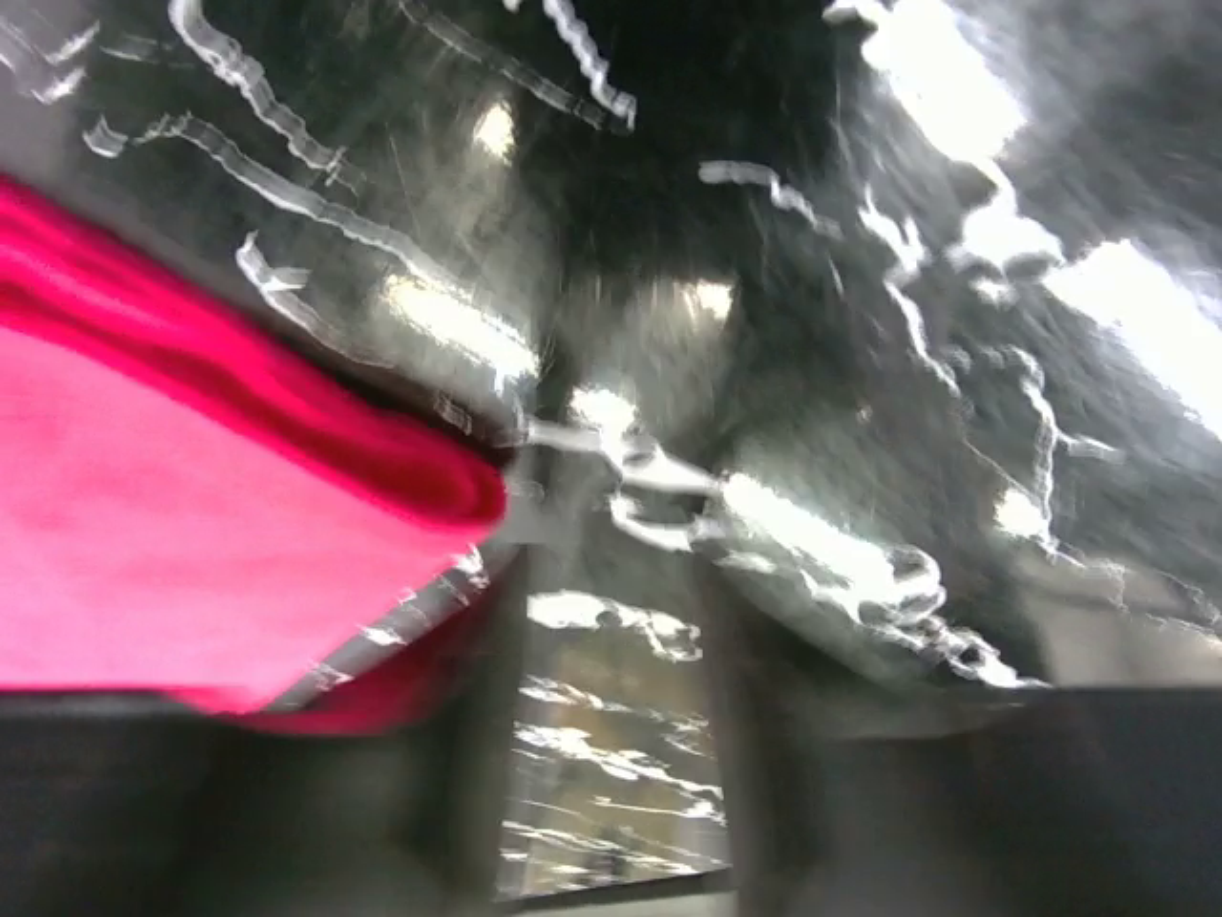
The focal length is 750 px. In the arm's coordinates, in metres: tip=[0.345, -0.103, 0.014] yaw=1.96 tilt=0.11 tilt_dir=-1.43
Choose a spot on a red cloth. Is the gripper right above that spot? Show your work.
Red cloth: pixel (214, 511)
Where the gripper would land: (614, 532)
Offset right in the image ≈ -0.078 m
Offset up in the image ≈ 0.010 m
Image right, in the arm's axes = (cos(yaw), sin(yaw)) = (cos(1.96), sin(1.96)) = (-0.379, 0.925)
Image up, in the arm's axes = (-sin(yaw), cos(yaw)) = (-0.925, -0.379)
Move = offset right × image right + offset up × image up = -0.078 × (-0.379, 0.925) + 0.010 × (-0.925, -0.379) = (0.020, -0.076) m
Goal = tip + move = (0.345, -0.103) + (0.020, -0.076) = (0.365, -0.179) m
Length of the move = √(0.020² + (-0.076)²) = 0.079 m
Lined up (within 0.02 m)? 0.079 ≥ 0.02, so no
